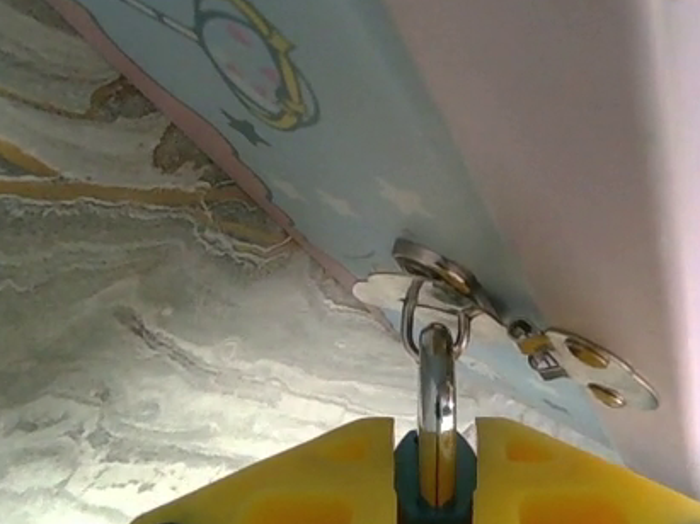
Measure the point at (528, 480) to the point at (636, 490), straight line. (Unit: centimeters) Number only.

1.1

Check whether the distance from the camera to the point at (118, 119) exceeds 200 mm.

no

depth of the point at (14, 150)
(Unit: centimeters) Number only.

8.4

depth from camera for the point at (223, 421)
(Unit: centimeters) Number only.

12.9

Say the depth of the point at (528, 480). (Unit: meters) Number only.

0.072

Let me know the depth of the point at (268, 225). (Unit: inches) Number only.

4.7

